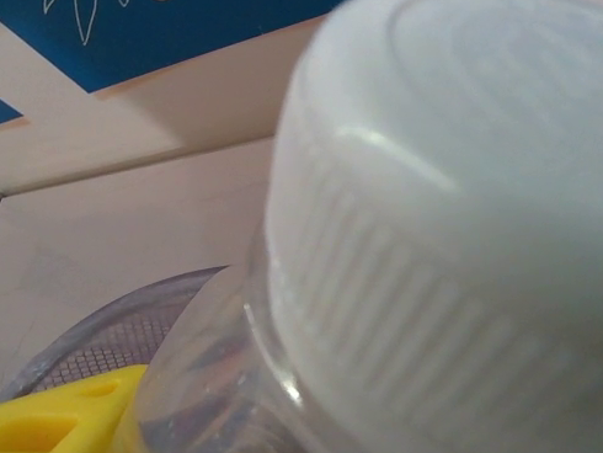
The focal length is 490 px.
From where the picture was taken, pixel <199, 0> is about 0.442 m away.
The real-world distance between pixel <80, 36> and pixel <70, 405> is approximately 0.518 m.
The distance from pixel <6, 153> to pixel <177, 192> is 0.316 m.
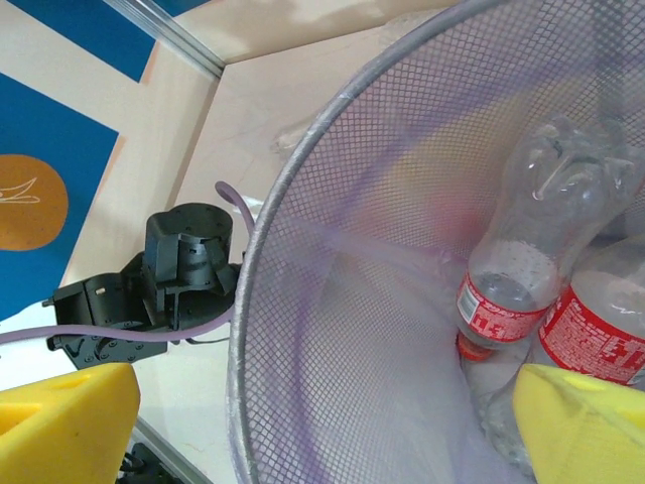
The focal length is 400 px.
From where the picture was taken, the bin seen at <333, 304> is about 0.240 m away.
The real-world distance between pixel <15, 285> and the bin seen at <333, 304> is approximately 0.681 m.
The distance from pixel <235, 364> to pixel <442, 156> is 0.166 m.
